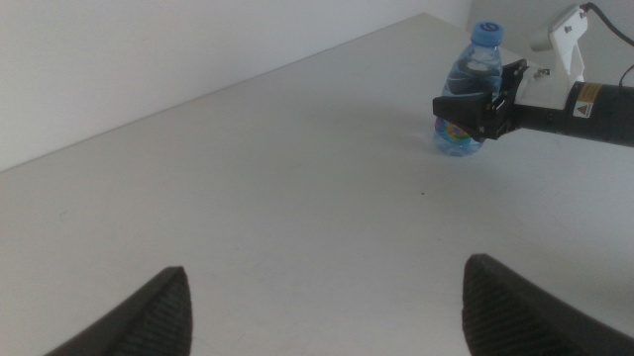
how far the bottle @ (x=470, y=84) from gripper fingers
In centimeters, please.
About 44.1 cm straight-line.
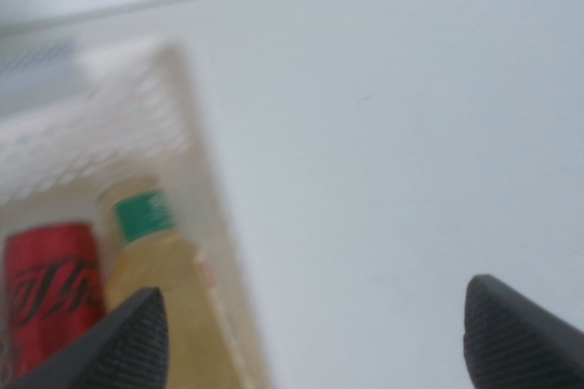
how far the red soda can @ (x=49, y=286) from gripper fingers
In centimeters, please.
About 22.0 cm straight-line.
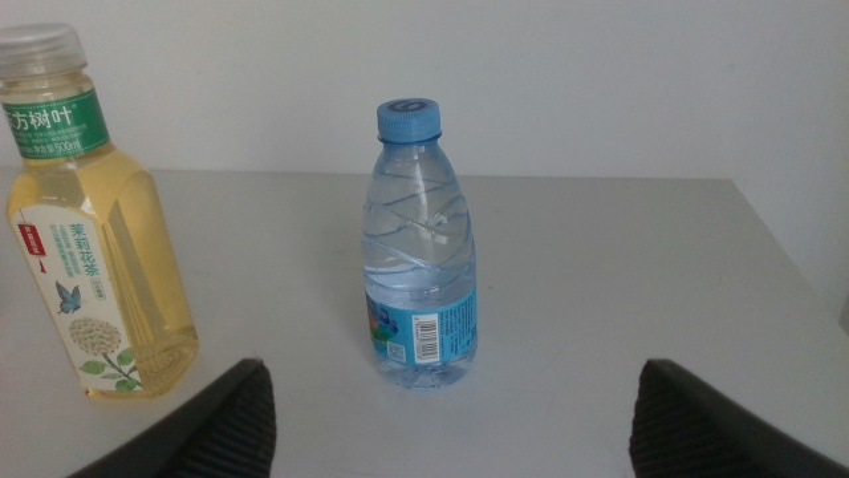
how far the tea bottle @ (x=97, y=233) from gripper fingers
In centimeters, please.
About 24.8 cm straight-line.
